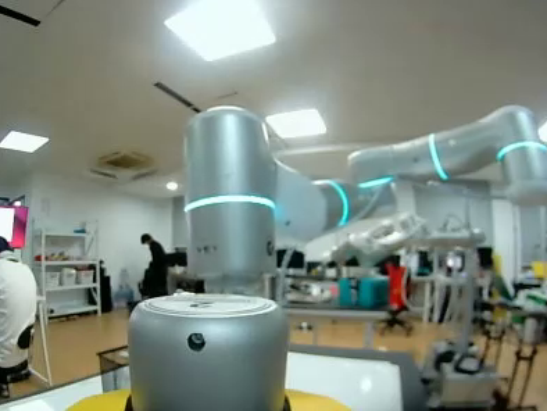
Are the camera and the surface at (113, 313) separated by more than 910 centimetres? (Y/N)
N.
The surface at (307, 34) vs the surface at (50, 331): is the first one farther from the camera? (Y/N)
N.
Depth estimate for the surface at (303, 304), please. (Unit: centimeters)
Around 171 centimetres.
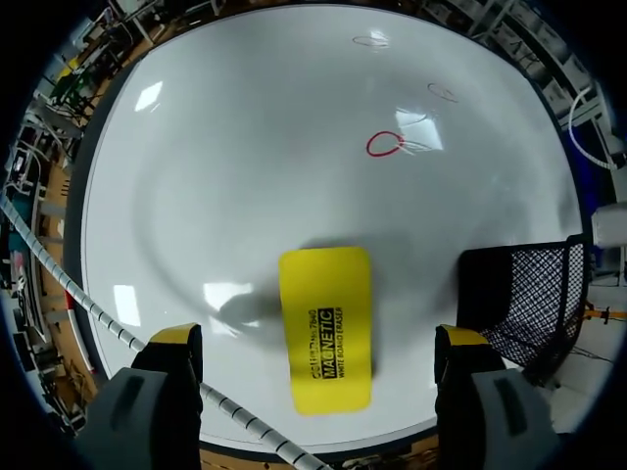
Are the camera and the surface at (241, 360) separated by more than 20 centimetres? (Y/N)
N.
Depth estimate for the surface at (347, 166), please. (Unit: centimeters)
Around 14 centimetres.
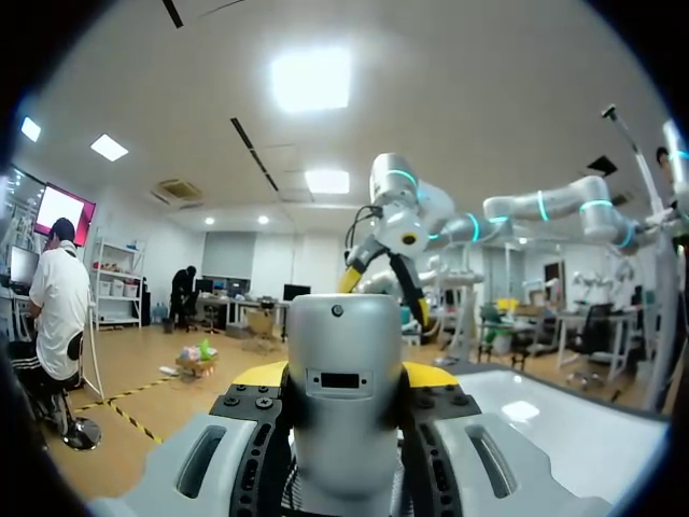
Are the camera and the surface at (387, 173) separated by more than 70 centimetres? (Y/N)
N.
Depth estimate for the surface at (500, 184), please. (Unit: centimeters)
Around 264 centimetres.
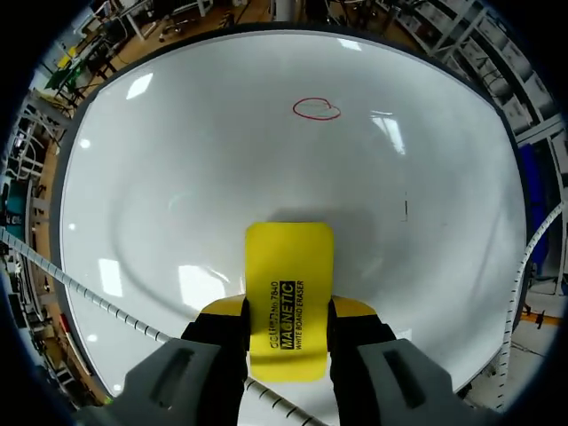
Are the camera and the surface at (290, 216) separated by more than 6 centimetres? (Y/N)
Y.
Depth estimate for the surface at (363, 131), please. (Unit: centimeters)
Around 14 centimetres.
